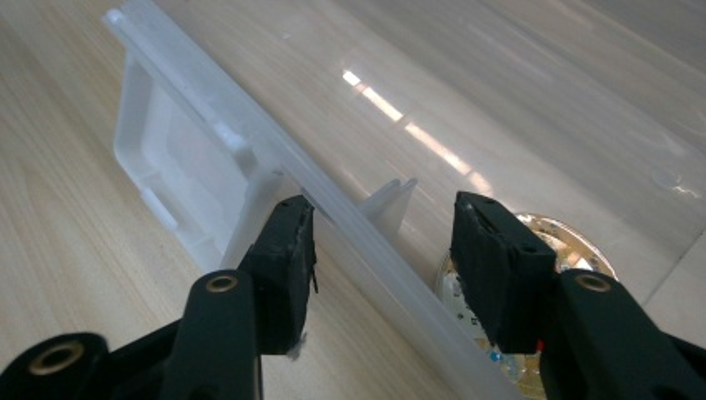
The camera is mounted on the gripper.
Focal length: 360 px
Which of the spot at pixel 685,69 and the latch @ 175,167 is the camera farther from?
The spot at pixel 685,69.

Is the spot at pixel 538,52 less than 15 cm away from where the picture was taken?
No.

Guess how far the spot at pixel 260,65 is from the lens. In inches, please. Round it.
About 8 in.

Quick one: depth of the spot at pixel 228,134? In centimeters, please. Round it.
About 12 cm.

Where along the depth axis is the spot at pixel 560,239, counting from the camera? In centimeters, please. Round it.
About 16 cm.

